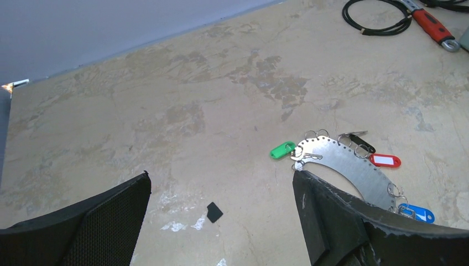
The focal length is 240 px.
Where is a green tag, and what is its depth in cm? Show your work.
Position in the image: (285, 148)
Endpoints: (271, 157), (294, 143)
Apparent span = sqrt((294 - 271)**2 + (157 - 143)**2) = 27 px
True span ~ 4.9 cm
Depth = focal length * true span / apparent span = 240 * 4.9 / 27 = 43.6 cm
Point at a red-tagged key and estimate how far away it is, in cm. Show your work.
Position in the image: (381, 160)
Endpoints: (369, 159), (400, 162)
Apparent span = sqrt((400 - 369)**2 + (162 - 159)**2) = 31 px
True span ~ 5.1 cm
Depth = focal length * true span / apparent span = 240 * 5.1 / 31 = 39.5 cm
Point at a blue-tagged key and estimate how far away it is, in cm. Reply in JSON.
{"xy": [424, 214], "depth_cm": 35.1}
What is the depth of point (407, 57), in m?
0.506
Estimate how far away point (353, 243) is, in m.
0.075
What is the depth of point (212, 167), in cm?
41.9
